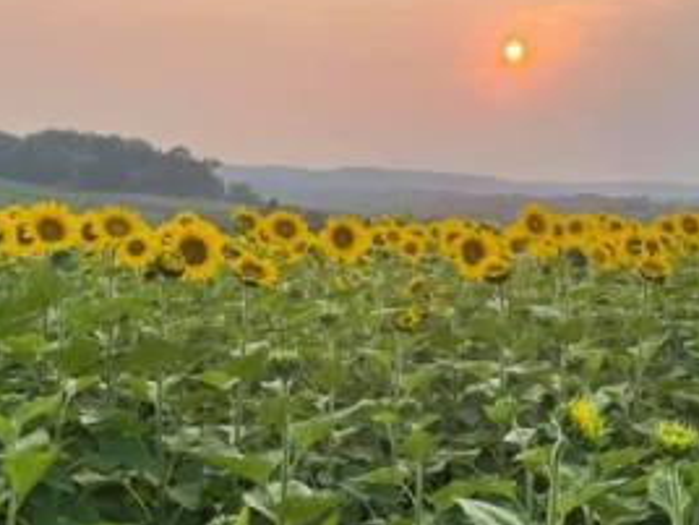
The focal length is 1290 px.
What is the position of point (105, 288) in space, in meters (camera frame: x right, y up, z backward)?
(-1.38, -0.15, -7.36)

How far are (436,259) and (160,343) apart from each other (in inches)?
377

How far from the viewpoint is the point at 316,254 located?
1118 cm

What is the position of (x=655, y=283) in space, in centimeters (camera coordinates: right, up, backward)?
(196, -13, -824)

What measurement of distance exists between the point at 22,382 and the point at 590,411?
2.45 metres

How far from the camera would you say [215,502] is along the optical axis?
168 inches

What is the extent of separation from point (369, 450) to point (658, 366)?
299 cm

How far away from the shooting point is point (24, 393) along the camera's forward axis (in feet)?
15.5

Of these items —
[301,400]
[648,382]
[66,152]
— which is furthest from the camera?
[66,152]

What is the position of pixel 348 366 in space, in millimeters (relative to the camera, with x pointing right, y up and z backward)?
(-6, -526, -6509)

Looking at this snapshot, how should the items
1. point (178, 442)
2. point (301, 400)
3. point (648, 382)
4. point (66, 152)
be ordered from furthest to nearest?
point (66, 152) → point (648, 382) → point (301, 400) → point (178, 442)

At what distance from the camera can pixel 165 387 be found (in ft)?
15.9

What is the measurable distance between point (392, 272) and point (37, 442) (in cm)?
815

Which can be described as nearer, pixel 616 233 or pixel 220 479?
pixel 220 479

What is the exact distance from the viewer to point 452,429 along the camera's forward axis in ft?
19.9

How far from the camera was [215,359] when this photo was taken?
6.09 m

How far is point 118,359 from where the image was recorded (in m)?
4.61

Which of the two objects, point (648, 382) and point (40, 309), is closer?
point (40, 309)

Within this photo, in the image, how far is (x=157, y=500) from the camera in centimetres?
426

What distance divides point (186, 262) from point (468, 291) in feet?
12.3

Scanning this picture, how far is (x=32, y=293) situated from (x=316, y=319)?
246cm

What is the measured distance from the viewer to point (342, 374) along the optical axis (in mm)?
5568

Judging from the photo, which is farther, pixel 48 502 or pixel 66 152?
pixel 66 152
